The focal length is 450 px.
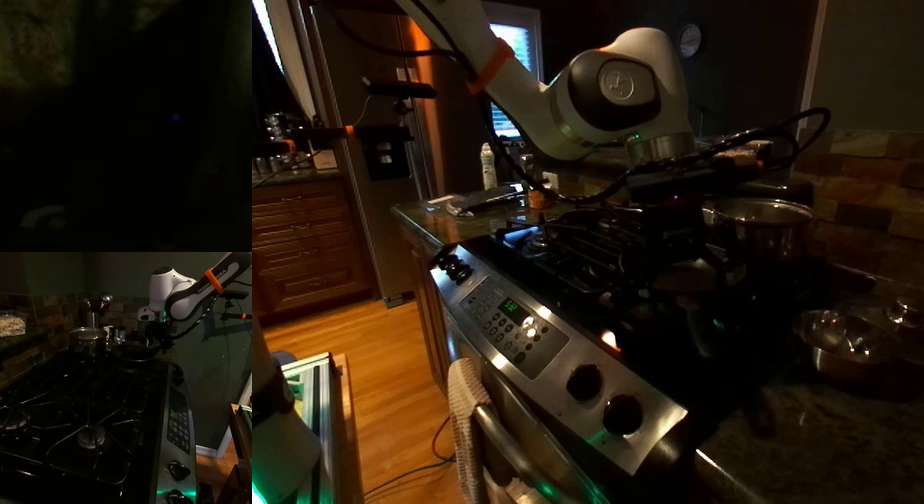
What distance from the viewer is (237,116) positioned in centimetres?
14.5

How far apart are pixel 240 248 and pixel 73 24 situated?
0.167 meters

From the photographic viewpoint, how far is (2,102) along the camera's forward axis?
0.899 ft

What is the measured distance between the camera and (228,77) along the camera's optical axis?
142mm

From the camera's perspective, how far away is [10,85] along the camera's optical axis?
273mm

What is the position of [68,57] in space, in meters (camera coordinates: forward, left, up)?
(0.265, 0.034, 0.040)

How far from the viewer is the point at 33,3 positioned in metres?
0.269

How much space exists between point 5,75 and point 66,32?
4.6 centimetres

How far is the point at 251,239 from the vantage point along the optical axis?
153 millimetres

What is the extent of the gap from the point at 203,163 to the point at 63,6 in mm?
156

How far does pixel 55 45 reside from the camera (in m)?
0.267

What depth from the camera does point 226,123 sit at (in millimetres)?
146

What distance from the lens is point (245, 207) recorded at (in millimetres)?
152

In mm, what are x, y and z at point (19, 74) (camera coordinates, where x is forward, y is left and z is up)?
(272, 64, 31)

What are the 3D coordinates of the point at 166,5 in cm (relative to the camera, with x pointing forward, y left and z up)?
(25.4, -2.3, 6.8)
